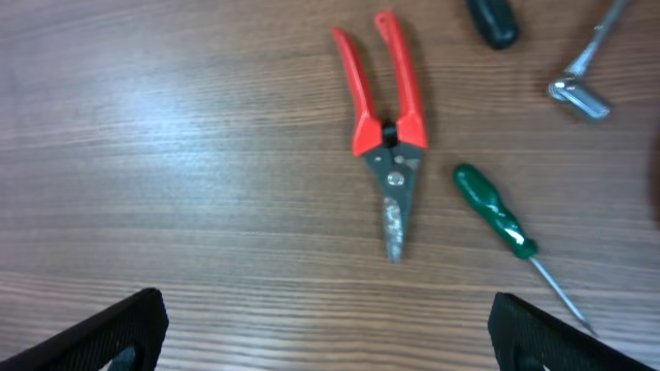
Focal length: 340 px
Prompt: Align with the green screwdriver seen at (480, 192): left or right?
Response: Right.

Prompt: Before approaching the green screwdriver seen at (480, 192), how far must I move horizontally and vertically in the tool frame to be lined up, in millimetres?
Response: Right 97 millimetres and down 22 millimetres.

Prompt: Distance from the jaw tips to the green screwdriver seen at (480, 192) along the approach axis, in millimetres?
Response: Approximately 121 millimetres.

